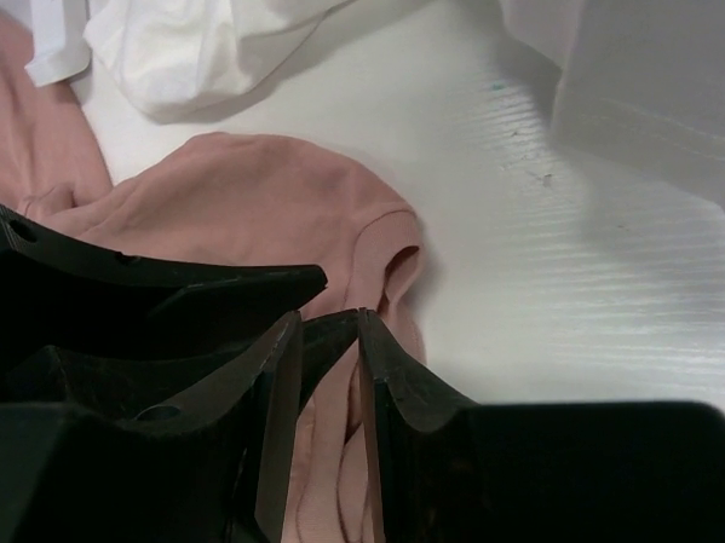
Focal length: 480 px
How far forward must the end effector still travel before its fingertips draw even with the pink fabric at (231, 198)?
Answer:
About 10cm
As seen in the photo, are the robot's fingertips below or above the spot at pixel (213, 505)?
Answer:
Above
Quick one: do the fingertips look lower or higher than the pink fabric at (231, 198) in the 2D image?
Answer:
Lower
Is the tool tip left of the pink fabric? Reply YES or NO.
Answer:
NO
